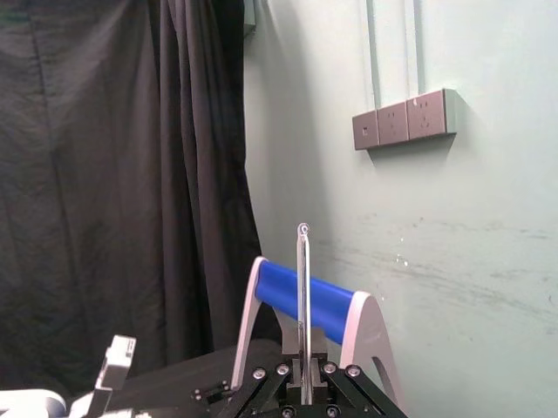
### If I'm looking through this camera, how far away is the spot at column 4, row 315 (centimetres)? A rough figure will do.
Approx. 114cm

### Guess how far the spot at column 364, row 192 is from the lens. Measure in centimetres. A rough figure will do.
Approx. 93cm

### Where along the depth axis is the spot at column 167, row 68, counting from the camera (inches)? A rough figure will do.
Approx. 44in

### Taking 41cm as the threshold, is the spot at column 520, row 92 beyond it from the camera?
Yes

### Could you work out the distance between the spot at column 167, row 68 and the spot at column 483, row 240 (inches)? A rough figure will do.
Approx. 41in

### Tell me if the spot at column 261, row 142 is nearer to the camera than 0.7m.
No

